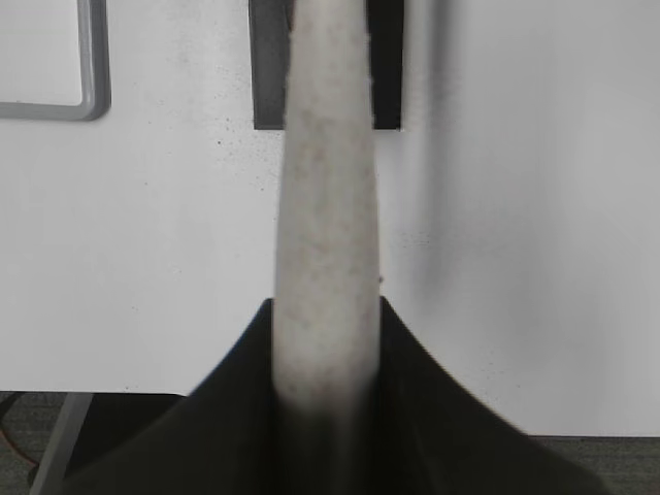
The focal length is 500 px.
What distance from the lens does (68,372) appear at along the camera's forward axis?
313mm

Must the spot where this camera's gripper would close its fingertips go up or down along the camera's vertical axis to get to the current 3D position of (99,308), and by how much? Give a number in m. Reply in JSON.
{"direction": "down", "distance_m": 0.022}

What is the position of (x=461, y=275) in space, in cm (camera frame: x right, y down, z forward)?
(7.5, 2.8, 29.4)

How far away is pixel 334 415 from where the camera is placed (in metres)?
0.083

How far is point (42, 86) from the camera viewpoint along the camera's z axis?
0.879 ft

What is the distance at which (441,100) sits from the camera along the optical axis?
27.1 centimetres

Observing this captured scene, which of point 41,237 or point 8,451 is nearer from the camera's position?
point 41,237

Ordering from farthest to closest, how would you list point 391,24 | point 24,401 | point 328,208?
point 24,401, point 391,24, point 328,208

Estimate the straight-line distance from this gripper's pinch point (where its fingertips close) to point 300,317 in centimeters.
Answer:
4.0

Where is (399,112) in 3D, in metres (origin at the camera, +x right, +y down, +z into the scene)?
(0.036, -0.062, 0.270)

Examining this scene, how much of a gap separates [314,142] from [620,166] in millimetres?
253

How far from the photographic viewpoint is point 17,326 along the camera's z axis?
30.6 cm

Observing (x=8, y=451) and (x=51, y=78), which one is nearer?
(x=51, y=78)

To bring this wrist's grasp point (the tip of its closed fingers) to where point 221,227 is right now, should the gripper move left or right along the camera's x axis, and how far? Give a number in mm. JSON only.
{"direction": "left", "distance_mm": 62}

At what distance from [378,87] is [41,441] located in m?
1.307

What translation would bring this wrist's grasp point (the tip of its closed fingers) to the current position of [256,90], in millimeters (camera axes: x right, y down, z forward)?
(-39, -99, 148)

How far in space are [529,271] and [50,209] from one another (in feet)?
0.905

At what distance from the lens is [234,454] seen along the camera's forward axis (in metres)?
0.063

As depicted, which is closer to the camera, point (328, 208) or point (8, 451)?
point (328, 208)

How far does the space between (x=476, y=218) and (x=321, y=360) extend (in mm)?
222

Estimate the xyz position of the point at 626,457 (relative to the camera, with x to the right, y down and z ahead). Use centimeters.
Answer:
(71.1, 55.3, 123.0)

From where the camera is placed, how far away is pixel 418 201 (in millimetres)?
285

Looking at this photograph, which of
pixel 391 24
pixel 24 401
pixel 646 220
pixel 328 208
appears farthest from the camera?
pixel 24 401

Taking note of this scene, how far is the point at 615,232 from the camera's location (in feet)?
0.940

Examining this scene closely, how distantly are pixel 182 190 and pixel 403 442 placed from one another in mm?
242

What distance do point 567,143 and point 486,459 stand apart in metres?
0.251

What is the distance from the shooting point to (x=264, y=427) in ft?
0.250
